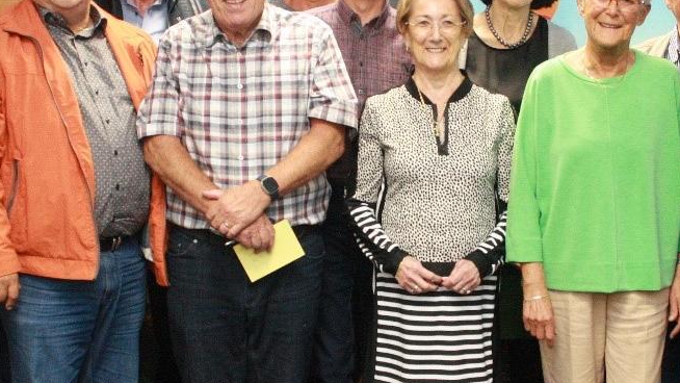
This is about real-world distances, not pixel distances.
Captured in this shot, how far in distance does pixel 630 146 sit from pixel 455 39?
0.56m

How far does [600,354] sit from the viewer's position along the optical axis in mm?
2664

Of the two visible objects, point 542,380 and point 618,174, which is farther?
point 542,380

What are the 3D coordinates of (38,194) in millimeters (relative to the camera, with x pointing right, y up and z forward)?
(-788, -6, 2605)

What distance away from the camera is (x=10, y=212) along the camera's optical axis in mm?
2640

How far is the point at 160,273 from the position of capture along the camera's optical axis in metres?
2.78

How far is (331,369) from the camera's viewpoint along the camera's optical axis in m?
2.93

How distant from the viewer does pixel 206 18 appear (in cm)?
272

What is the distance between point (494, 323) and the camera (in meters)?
2.77

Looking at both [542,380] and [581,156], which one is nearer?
[581,156]

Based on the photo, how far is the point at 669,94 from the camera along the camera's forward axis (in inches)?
101

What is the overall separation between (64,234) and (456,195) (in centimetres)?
105

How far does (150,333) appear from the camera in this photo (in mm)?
3469

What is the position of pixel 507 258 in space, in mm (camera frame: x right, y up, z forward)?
(459, -183, 2660)

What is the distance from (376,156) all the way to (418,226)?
0.77ft

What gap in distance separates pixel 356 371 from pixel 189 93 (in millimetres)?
1083

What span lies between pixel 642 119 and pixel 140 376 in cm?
198

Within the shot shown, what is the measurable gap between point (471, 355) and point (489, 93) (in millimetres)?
739

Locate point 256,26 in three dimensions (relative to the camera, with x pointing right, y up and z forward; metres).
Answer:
(-0.23, 0.45, 2.67)

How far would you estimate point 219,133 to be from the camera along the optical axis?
8.70 feet
